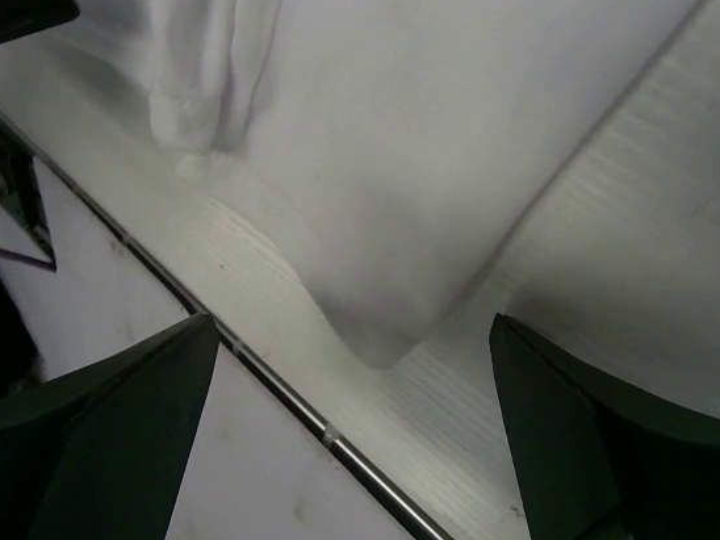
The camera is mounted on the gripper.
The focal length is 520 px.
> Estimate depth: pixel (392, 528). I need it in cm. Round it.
23 centimeters
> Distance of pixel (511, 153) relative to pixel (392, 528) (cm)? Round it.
18 centimeters
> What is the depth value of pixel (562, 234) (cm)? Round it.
12 centimeters
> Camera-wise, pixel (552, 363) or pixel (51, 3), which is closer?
pixel (552, 363)
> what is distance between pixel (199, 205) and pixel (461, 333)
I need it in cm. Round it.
13 centimeters
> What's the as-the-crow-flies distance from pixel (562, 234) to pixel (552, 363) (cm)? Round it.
4 centimeters
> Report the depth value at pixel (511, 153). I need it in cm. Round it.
12 centimeters
